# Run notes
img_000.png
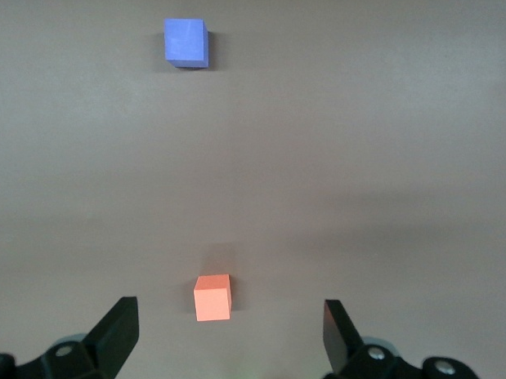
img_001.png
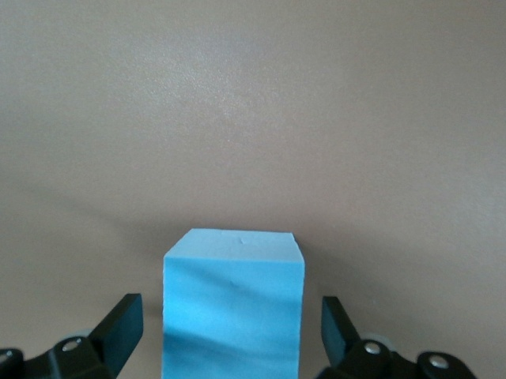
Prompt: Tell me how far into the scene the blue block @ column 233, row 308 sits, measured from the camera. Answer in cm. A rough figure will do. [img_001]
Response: 13 cm

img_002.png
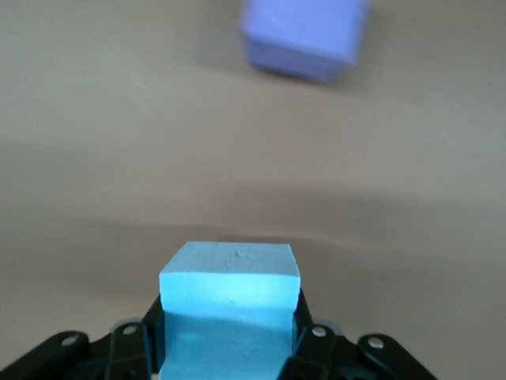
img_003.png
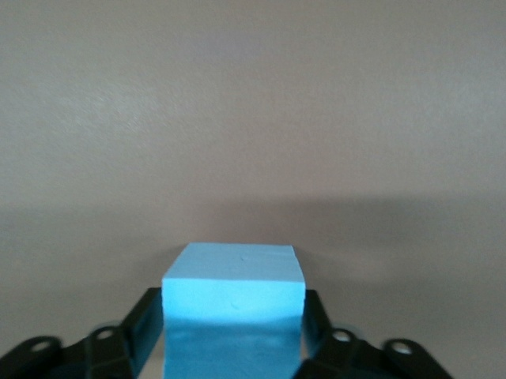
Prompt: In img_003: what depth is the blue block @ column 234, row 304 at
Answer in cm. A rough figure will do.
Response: 13 cm

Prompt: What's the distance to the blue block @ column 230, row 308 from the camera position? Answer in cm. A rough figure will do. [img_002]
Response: 13 cm

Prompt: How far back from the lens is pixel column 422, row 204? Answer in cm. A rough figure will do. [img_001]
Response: 19 cm

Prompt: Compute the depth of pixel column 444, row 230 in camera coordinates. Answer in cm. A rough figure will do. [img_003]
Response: 19 cm

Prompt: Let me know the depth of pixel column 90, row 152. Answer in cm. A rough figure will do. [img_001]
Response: 18 cm

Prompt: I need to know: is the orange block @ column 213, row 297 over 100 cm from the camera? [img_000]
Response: no

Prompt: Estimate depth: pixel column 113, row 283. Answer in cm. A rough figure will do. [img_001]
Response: 19 cm

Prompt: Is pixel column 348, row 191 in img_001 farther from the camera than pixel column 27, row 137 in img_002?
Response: no

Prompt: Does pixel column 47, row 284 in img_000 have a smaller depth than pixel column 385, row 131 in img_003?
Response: no

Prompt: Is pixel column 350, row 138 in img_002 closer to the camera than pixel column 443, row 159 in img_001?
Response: no

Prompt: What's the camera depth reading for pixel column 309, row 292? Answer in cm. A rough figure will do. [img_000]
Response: 64 cm

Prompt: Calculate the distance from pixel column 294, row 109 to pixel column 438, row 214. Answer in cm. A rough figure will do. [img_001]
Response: 11 cm

